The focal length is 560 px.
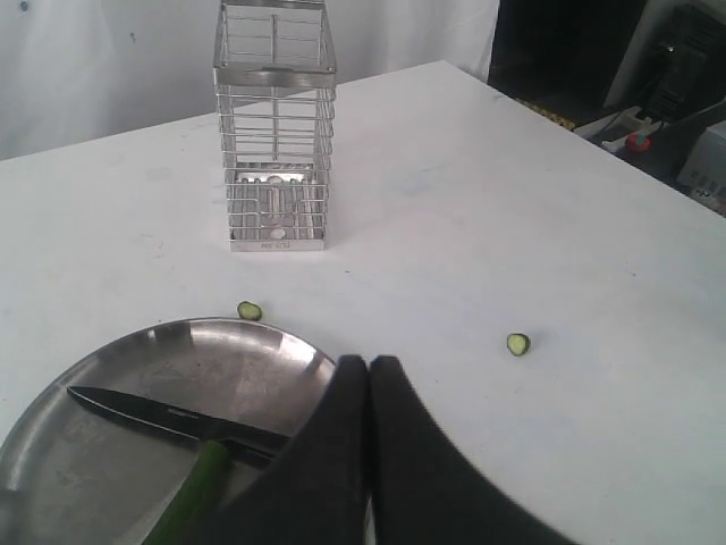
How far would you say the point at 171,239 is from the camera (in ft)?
1.951

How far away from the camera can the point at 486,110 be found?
91.3cm

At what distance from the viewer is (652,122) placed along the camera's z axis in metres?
2.301

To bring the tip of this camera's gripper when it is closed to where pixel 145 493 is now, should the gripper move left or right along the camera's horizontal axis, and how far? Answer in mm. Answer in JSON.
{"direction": "left", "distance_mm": 148}

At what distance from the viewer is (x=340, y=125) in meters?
0.829

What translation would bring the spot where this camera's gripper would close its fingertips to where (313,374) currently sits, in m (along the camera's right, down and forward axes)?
(-0.042, 0.075, 0.350)

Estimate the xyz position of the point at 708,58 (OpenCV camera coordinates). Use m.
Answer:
(1.294, -0.704, 2.104)

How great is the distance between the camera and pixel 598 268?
0.617 m

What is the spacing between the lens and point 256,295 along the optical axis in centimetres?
53.9

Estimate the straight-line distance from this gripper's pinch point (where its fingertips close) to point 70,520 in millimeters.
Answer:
343

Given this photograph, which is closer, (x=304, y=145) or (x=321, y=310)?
(x=321, y=310)

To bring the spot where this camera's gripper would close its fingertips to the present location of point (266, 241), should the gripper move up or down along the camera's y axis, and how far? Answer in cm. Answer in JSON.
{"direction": "up", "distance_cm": 3.8}

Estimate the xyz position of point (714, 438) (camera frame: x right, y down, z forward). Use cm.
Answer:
(28.5, 15.5, 45.6)

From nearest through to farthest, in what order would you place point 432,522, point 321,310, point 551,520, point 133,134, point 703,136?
1. point 432,522
2. point 551,520
3. point 321,310
4. point 133,134
5. point 703,136

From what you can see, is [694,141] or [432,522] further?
[694,141]

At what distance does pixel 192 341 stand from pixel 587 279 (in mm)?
407

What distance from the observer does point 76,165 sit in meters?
0.686

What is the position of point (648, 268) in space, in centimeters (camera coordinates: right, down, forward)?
(31.8, 2.4, 62.5)

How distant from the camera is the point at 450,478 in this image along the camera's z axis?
2.86 inches

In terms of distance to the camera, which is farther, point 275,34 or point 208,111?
point 208,111

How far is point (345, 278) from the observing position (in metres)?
0.569

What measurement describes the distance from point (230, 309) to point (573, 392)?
31.3 cm

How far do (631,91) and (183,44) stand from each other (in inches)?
84.04

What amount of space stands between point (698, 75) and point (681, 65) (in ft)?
0.242

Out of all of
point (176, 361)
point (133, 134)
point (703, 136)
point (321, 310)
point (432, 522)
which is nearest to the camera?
point (432, 522)

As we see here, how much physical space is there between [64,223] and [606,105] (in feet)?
7.431

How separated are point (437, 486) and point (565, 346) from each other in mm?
490
